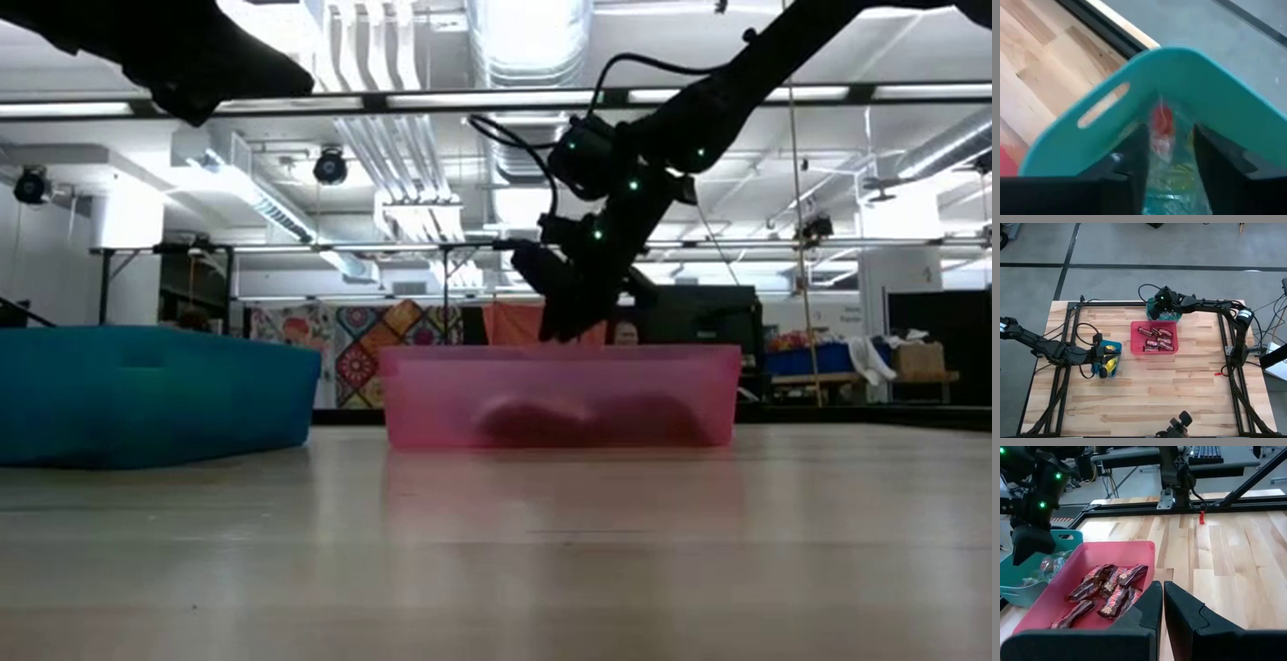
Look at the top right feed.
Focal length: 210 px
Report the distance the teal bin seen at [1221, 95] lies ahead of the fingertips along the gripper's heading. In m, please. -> 0.05
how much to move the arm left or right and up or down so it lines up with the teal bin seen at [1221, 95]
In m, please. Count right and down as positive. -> [0.04, 0.00]
